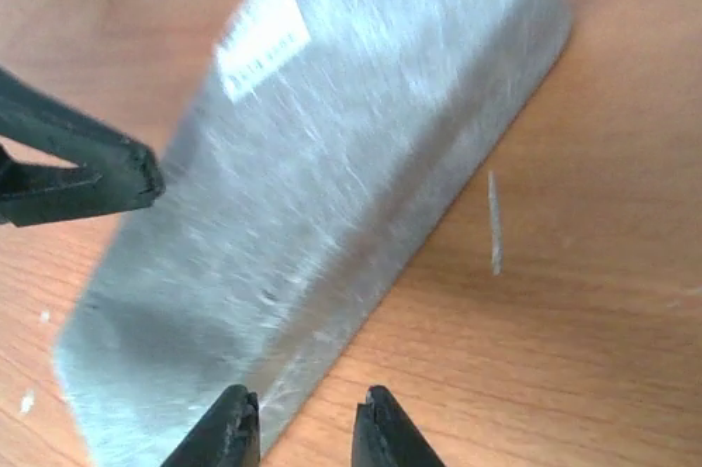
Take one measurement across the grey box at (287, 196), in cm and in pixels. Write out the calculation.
Physical size ≈ 6.6 cm
Endpoints: (182, 123), (398, 273)
Size in the image = sqrt((398 - 182)^2 + (273 - 123)^2) = 263 px
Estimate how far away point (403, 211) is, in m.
0.12
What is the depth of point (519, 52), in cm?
10.6
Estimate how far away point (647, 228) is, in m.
0.10
